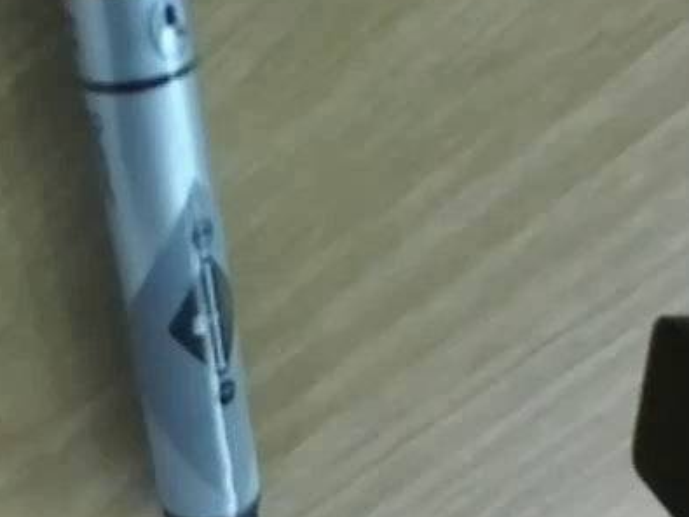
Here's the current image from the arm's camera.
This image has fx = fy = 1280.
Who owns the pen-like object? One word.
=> Unknown
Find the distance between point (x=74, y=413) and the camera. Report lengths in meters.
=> 0.194
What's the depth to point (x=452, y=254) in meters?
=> 0.199
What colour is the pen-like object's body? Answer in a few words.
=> Silvery grey
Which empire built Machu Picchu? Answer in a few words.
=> The Inca Empire
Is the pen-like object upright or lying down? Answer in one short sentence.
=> It is lying down on the surface.
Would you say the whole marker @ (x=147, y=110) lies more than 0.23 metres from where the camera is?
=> No
